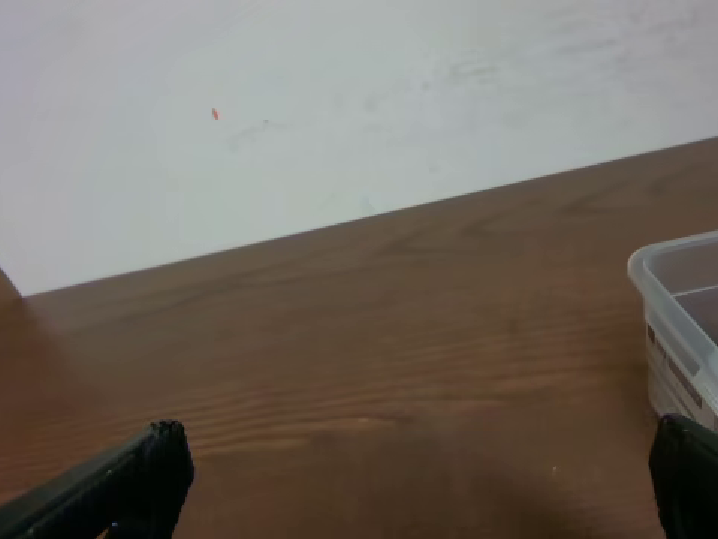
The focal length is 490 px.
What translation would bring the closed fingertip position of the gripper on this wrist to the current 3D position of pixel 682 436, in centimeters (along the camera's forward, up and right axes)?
(-1.6, 0.5, 4.7)

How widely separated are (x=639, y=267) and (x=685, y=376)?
0.188 ft

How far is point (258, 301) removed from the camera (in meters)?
0.513

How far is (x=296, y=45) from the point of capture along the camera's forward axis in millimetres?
517

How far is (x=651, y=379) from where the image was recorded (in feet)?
0.853

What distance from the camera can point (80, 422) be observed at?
1.395 feet

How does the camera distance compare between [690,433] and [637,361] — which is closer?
[690,433]

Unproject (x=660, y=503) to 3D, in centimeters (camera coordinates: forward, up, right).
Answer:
(8.7, -4.5, 5.8)

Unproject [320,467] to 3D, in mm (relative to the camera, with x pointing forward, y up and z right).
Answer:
(310, -125, -23)

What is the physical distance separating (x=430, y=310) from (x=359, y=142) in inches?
9.59

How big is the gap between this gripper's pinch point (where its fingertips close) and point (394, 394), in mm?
258

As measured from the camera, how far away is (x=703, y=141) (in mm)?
546

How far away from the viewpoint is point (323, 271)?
20.89 inches

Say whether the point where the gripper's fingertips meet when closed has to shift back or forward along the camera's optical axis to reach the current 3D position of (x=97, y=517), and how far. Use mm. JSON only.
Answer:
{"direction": "back", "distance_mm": 21}

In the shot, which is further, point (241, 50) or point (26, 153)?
point (26, 153)

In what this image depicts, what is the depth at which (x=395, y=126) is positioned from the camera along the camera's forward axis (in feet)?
1.824

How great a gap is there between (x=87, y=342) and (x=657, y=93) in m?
0.686

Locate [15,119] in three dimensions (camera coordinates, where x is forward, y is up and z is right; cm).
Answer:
(57.4, 16.6, -37.7)

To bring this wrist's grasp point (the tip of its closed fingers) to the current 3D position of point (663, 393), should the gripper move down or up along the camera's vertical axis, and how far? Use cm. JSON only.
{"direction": "down", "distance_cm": 3.3}

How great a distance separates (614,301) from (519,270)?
92mm

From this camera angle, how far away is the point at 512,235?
48.3cm

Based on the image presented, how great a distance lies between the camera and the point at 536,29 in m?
0.495

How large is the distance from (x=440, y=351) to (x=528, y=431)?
0.330 feet

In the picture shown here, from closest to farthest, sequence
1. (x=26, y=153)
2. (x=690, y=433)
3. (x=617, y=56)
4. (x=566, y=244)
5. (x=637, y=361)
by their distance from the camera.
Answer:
(x=690, y=433)
(x=637, y=361)
(x=566, y=244)
(x=617, y=56)
(x=26, y=153)

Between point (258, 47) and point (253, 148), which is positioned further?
point (253, 148)

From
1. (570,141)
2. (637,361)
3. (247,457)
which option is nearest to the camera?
(637,361)

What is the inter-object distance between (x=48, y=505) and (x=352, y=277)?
1.433ft
